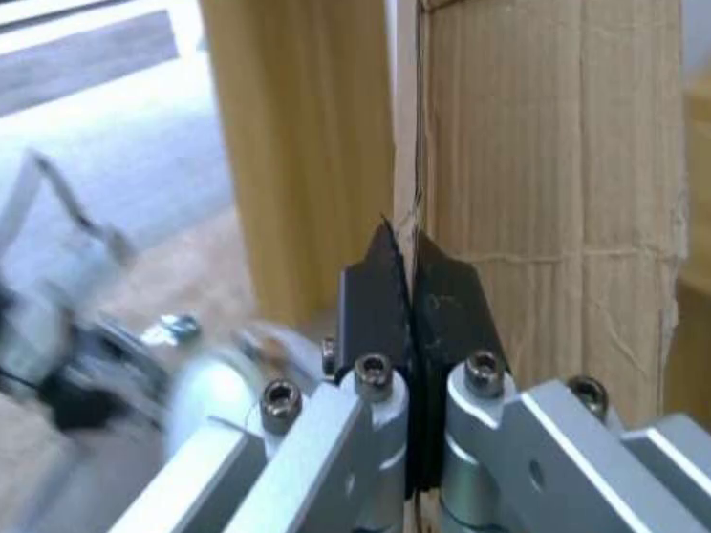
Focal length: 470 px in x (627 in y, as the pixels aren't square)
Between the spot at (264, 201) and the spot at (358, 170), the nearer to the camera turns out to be the spot at (264, 201).
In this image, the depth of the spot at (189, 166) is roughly 182.2 centimeters.
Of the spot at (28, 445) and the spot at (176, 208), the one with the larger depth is the spot at (176, 208).
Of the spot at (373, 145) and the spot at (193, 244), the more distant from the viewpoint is the spot at (193, 244).
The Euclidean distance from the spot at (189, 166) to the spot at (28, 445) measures 110.1 centimeters.
